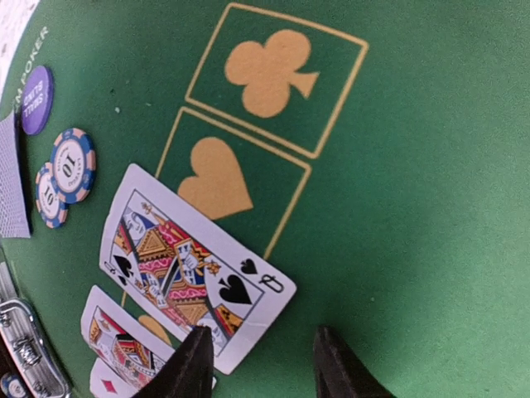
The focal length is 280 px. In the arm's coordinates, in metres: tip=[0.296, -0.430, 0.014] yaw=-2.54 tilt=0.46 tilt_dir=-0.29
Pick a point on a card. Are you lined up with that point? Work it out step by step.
Card: pixel (201, 278)
Spot straight below the gripper: (268, 331)
Gap right in the image ≈ -0.027 m
Gap up in the image ≈ 0.020 m
Image right, in the arm's axes = (cos(yaw), sin(yaw)) = (cos(-2.54), sin(-2.54)) = (-0.824, -0.566)
Image up, in the arm's axes = (-sin(yaw), cos(yaw)) = (0.566, -0.824)
Move = gap right × image right + gap up × image up = -0.027 × (-0.824, -0.566) + 0.020 × (0.566, -0.824) = (0.034, -0.001) m
Target = tip + move = (0.296, -0.430) + (0.034, -0.001) = (0.330, -0.431) m
Length of the move = √(0.034² + (-0.001)²) = 0.034 m
Lined up (within 0.02 m)? 0.034 ≥ 0.02, so no
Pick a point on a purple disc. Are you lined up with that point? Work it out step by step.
Purple disc: pixel (37, 95)
Spot straight below the gripper: (268, 331)
Gap right in the image ≈ -0.154 m
Gap up in the image ≈ 0.114 m
Image right, in the arm's axes = (cos(yaw), sin(yaw)) = (cos(-2.54), sin(-2.54)) = (-0.824, -0.566)
Image up, in the arm's axes = (-sin(yaw), cos(yaw)) = (0.566, -0.824)
Move = gap right × image right + gap up × image up = -0.154 × (-0.824, -0.566) + 0.114 × (0.566, -0.824) = (0.191, -0.007) m
Target = tip + move = (0.296, -0.430) + (0.191, -0.007) = (0.487, -0.437) m
Length of the move = √(0.191² + (-0.007)²) = 0.191 m
Lined up (within 0.02 m)? 0.191 ≥ 0.02, so no
